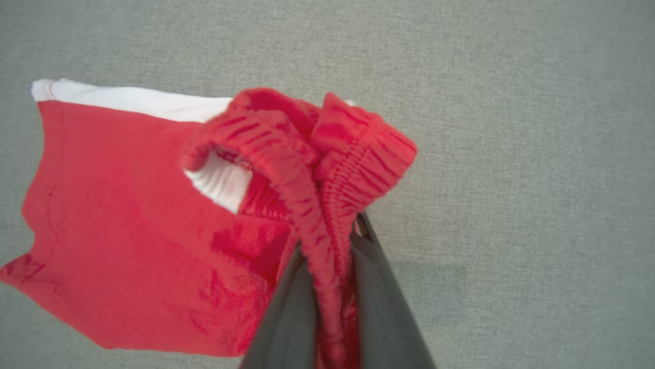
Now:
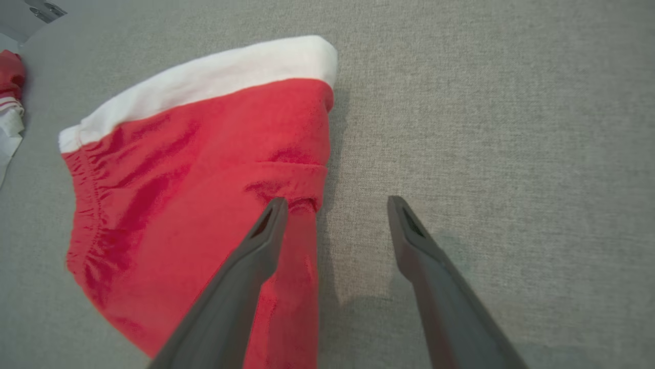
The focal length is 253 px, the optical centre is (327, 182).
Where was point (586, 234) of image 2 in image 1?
[400, 235]
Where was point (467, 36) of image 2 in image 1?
[346, 70]
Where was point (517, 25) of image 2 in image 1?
[385, 66]
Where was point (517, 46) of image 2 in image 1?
[381, 86]
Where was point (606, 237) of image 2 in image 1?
[412, 237]
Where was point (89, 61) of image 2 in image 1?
out of view
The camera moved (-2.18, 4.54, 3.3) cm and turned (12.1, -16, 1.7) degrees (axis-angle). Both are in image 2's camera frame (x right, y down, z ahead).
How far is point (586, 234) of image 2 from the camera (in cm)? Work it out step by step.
Match in image 1: (400, 235)
Lens distortion: too large to triangulate
Depth ≈ 11.2 cm
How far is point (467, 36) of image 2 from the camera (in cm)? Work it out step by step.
Match in image 1: (346, 70)
Lens distortion: small
Without the rotation = (346, 70) rotated by (-12.1, 16, -1.7) degrees = (414, 123)
Parallax in y = 123 - 36 = 87 px
Pixels from centre = 123 - 182 = -59 px
Depth = (focal length × move down - pixels from centre × move ahead) / parallax = (253 × 4.54 - (-59) × 3.3) / 87 = (1148.62 - (-194.7)) / 87 = 1343.32 / 87 = 15.4 cm
